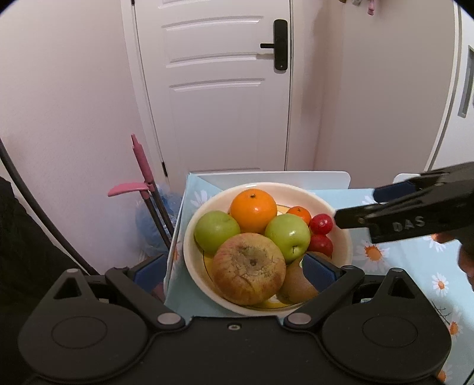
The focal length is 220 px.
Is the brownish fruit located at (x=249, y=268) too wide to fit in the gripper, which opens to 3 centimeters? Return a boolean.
true
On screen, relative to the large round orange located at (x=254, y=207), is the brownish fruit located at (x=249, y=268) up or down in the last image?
down
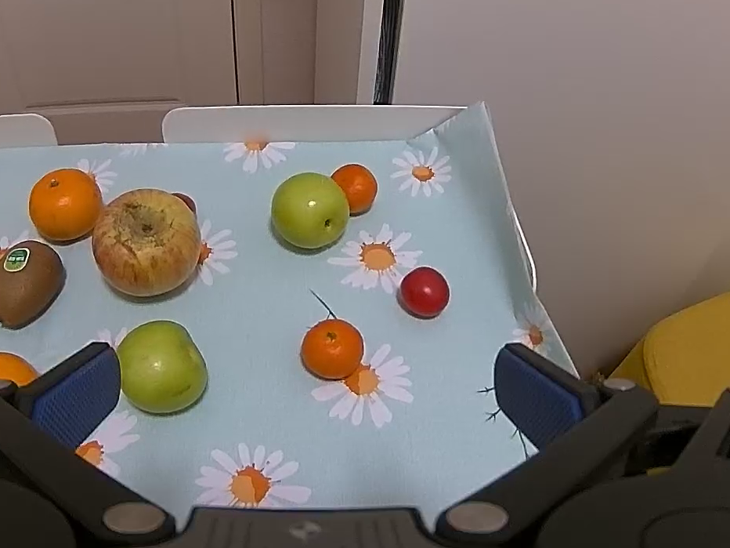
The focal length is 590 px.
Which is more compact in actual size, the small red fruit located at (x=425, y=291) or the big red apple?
small red fruit
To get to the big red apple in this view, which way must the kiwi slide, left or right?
right
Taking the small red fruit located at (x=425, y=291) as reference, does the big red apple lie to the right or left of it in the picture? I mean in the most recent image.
left
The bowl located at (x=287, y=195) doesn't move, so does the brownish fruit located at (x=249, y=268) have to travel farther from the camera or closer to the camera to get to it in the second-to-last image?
farther
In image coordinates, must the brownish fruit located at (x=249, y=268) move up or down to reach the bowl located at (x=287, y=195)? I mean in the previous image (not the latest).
up
